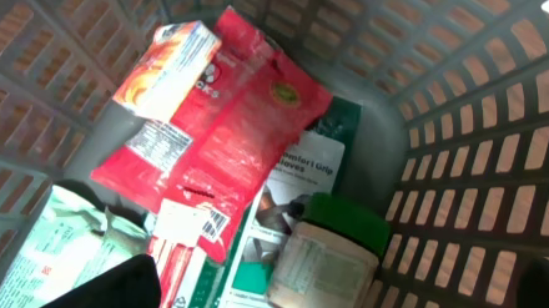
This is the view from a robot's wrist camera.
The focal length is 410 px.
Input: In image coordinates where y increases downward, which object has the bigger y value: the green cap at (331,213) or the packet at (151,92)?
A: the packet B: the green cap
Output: B
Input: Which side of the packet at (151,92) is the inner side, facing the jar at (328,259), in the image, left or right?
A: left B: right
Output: B
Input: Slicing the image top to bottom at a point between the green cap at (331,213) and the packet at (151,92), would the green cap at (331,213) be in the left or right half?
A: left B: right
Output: B
